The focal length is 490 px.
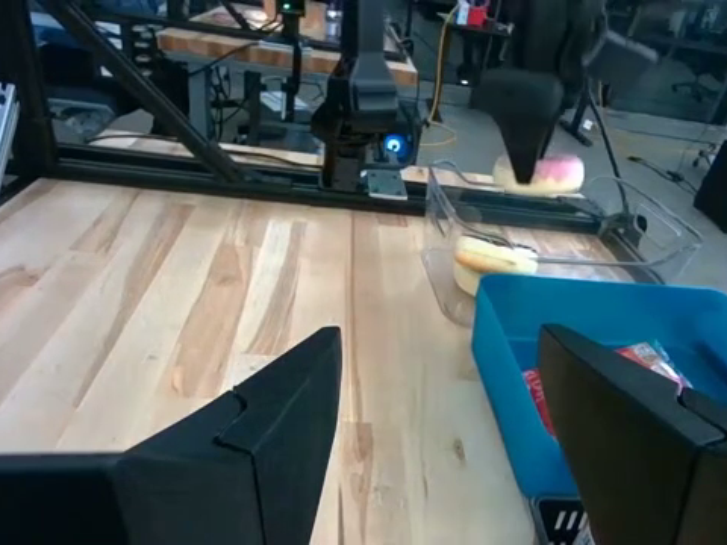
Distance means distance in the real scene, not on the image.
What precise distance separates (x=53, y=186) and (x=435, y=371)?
49.4 centimetres

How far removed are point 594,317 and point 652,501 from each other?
422 millimetres

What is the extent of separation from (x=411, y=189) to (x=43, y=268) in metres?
0.428

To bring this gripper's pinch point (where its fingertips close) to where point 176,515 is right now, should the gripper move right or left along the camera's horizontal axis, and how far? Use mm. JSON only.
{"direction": "left", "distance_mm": 36}

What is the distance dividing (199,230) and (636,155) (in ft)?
14.168

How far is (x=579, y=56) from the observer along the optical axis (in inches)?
14.31

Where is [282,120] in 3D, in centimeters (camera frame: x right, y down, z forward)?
(-48.2, -92.1, 301.8)

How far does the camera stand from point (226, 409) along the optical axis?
70 millimetres

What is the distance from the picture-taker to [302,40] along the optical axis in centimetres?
155.4

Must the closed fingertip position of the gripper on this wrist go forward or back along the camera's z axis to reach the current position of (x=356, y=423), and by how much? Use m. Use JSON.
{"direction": "forward", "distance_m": 0.249}

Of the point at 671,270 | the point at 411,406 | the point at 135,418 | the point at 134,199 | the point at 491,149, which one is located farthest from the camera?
the point at 491,149

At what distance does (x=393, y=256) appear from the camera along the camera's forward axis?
21.98 inches

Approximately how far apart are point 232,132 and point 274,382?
2.966 m

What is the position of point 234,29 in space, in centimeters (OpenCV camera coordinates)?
(-39.9, -75.6, 155.6)

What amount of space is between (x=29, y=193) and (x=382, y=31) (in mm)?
433

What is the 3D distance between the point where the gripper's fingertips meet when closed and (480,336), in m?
0.306

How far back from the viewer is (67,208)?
562mm

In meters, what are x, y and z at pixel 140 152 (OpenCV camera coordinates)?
(-0.291, -0.158, 0.669)

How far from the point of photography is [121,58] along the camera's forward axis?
0.549 meters

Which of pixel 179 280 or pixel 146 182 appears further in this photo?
pixel 146 182

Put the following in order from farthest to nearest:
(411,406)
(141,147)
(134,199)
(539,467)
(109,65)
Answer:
(141,147), (134,199), (109,65), (411,406), (539,467)

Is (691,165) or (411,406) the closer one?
(411,406)

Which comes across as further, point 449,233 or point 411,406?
point 449,233

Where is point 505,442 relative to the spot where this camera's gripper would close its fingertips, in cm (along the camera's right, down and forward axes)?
(8.2, 10.5, 23.8)

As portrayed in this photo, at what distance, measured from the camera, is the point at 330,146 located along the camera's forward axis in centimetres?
61.5

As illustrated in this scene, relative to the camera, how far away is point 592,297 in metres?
0.436

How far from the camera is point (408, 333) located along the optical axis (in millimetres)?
447
